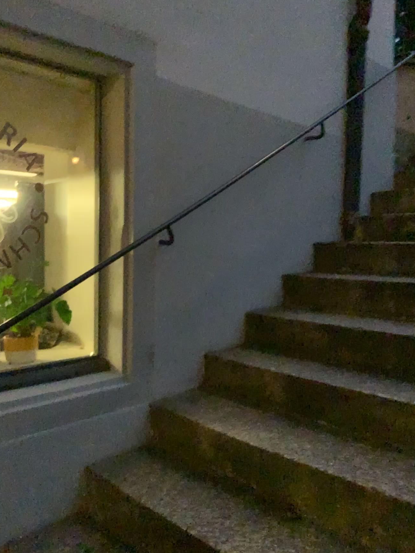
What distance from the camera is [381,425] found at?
71.0 inches

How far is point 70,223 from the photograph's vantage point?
258cm

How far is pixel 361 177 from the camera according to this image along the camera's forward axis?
11.1ft

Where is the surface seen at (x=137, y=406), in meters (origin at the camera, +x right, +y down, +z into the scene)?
(-0.30, 0.55, 2.17)

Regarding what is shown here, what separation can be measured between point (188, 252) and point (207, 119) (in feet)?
2.04

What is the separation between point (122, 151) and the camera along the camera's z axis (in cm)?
210

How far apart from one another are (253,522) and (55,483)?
2.54 feet

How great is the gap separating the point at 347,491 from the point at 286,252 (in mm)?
1536

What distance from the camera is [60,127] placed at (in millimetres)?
2339

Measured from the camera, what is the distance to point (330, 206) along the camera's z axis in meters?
3.16

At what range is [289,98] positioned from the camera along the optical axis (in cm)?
279

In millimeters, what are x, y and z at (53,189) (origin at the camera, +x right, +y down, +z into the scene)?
(-823, -463, 2721)

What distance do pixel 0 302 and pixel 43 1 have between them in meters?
1.16

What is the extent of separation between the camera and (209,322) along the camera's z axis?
8.04ft

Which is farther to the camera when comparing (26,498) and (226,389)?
(226,389)

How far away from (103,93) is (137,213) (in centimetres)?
55

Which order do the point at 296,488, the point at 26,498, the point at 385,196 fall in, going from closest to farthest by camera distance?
the point at 296,488 → the point at 26,498 → the point at 385,196

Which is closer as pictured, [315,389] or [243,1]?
[315,389]

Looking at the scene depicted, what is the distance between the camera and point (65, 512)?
1919 mm

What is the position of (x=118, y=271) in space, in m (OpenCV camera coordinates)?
(-0.38, -0.02, 2.17)

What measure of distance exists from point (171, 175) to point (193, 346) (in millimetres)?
784

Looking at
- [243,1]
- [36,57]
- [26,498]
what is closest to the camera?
[26,498]
